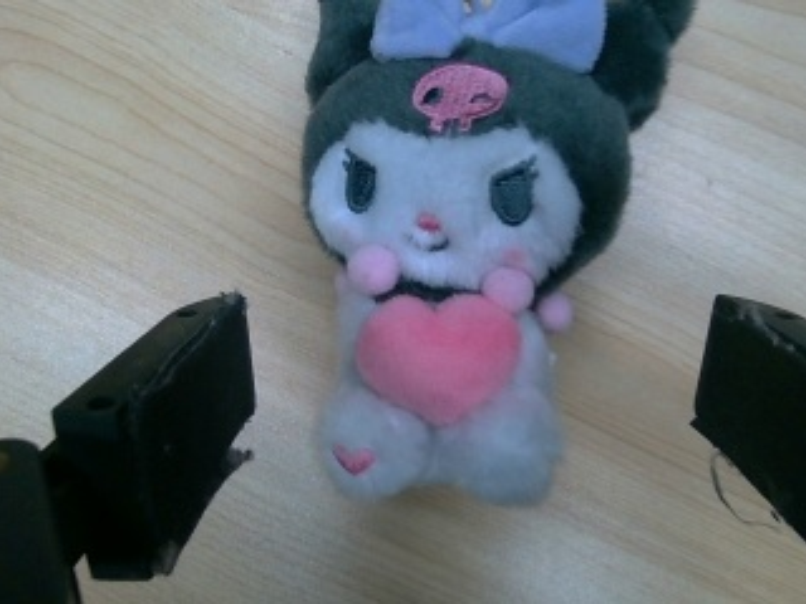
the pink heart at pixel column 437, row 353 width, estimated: 2.8 centimeters
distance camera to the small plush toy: 10.7 centimeters
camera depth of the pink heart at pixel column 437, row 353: 10.2 centimeters
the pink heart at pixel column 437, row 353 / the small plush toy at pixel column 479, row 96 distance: 5.1 centimeters
